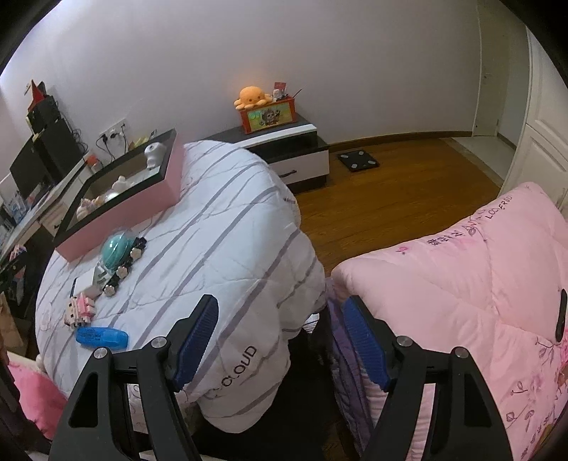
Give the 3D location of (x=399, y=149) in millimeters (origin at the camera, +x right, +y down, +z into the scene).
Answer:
(1054, -833, 1598)

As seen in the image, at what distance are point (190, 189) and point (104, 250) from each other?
16.0 cm

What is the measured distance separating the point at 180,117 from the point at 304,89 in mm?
850

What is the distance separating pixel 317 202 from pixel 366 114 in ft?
3.084

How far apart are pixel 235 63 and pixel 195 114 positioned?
426 mm

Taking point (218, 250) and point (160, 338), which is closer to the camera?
point (160, 338)

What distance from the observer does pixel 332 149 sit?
63.43 inches

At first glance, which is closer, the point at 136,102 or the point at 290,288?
the point at 290,288

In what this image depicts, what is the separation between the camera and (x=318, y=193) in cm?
133.1

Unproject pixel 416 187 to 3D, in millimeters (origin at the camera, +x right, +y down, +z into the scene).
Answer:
(940, -388, 1264)

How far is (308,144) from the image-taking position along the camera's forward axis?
1.172 meters

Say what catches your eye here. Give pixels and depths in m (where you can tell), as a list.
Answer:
- blue case [101,336]
- pink quilt [462,284]: 0.297 m

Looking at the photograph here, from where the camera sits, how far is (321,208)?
1.245 meters

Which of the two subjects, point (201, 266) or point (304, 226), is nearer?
point (201, 266)

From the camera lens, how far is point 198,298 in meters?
0.189

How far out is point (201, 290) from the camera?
19.4 cm

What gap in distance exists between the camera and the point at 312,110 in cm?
135.0

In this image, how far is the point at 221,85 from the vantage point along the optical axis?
1074 millimetres
